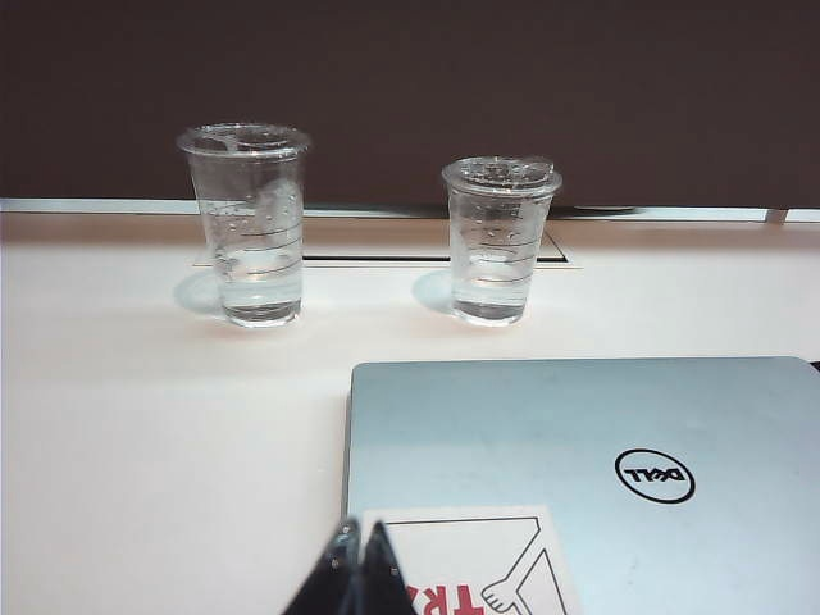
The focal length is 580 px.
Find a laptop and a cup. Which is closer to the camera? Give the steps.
Laptop: pixel (673, 468), depth ≈ 32.0 cm
Cup: pixel (246, 165), depth ≈ 41.1 cm
Compare the depths: 32.0 < 41.1
Answer: laptop
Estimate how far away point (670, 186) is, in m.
0.727
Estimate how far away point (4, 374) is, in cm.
41.3
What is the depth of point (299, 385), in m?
0.412
